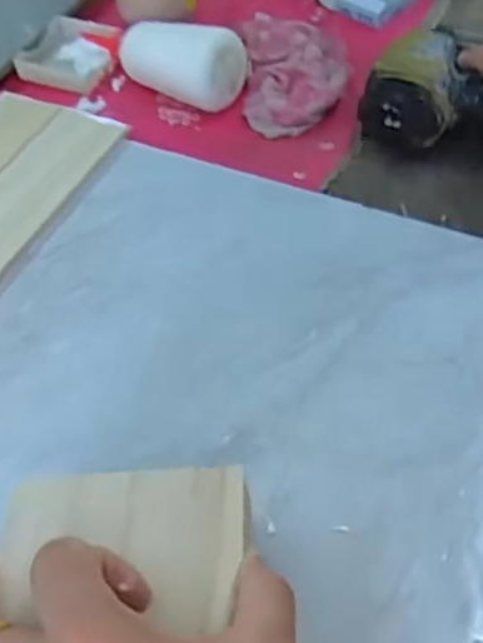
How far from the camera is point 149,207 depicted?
51.3cm

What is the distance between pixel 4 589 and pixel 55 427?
0.423ft

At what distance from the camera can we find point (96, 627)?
255mm

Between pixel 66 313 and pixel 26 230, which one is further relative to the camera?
pixel 26 230

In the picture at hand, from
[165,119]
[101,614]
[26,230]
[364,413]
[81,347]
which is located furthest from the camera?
[165,119]

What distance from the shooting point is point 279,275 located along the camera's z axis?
1.558 feet

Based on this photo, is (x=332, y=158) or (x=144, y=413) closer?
(x=144, y=413)

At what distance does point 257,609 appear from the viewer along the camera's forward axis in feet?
0.909

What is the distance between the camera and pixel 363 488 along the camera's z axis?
0.388 meters

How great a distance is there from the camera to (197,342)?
0.450 meters

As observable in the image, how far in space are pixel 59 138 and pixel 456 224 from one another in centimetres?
29.7

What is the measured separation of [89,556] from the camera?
289mm

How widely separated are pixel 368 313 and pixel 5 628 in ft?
0.848

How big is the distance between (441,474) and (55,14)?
52.8cm

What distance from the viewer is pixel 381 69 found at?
1.662 feet

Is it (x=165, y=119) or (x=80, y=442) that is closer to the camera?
(x=80, y=442)

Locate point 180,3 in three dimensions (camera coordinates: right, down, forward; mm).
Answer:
(-56, -292, 654)

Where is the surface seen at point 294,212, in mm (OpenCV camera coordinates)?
(37, -76, 503)

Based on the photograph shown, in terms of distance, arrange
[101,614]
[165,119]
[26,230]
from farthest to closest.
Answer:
1. [165,119]
2. [26,230]
3. [101,614]

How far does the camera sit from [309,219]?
0.497 metres

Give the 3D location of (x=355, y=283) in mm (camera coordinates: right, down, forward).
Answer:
(73, -25, 462)

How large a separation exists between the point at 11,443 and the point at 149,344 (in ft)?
0.297

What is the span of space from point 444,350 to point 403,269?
63mm
